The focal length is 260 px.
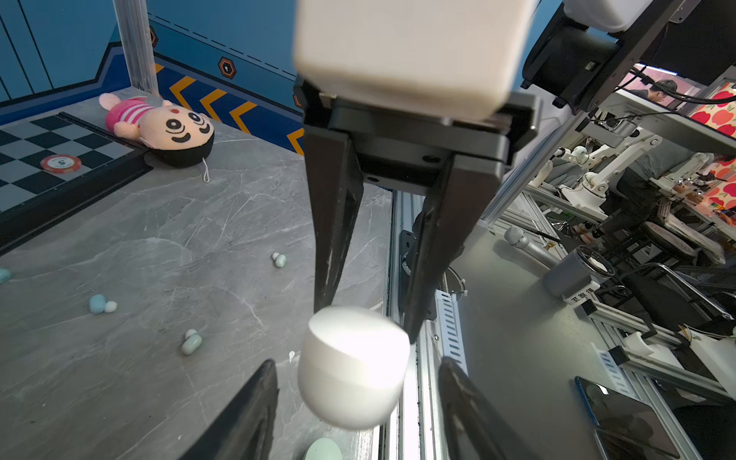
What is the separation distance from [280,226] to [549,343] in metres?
0.576

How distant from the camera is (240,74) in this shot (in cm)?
65.4

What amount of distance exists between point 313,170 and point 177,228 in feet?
1.332

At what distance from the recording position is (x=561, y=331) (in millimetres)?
555

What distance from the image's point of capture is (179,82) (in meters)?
0.686

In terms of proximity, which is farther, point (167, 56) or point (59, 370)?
point (167, 56)

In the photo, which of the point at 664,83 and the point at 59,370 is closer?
the point at 59,370

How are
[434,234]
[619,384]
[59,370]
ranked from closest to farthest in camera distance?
[434,234] < [59,370] < [619,384]

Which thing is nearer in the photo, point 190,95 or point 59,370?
point 59,370

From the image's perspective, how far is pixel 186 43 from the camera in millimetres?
631

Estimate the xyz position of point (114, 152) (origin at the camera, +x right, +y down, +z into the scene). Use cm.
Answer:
(-40.3, -11.2, 42.5)

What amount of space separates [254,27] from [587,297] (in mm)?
1026

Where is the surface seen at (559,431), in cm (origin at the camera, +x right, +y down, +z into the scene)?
(30.9, 29.7, 39.7)

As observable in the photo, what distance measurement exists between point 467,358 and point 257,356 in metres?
0.331

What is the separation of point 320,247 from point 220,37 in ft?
2.388

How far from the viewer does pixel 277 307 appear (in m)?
0.378

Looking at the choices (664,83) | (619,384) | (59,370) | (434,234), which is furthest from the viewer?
(664,83)

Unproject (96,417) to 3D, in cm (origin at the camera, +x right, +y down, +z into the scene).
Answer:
(-25.0, 17.2, 24.5)

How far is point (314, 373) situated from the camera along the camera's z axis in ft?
0.277

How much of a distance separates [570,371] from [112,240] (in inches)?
31.30

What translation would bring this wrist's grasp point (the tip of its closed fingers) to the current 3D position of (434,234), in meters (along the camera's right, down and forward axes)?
(0.032, -0.047, 0.013)

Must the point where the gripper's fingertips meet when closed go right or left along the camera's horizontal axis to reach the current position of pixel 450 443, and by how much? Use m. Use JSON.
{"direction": "right", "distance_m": 0.031}

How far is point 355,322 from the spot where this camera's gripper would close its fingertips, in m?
0.017

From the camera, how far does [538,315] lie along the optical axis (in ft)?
1.858

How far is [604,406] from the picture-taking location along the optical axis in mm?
450

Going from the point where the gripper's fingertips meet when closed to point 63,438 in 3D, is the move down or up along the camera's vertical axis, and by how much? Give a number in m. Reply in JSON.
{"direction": "down", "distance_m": 0.128}

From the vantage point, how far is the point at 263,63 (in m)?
0.632
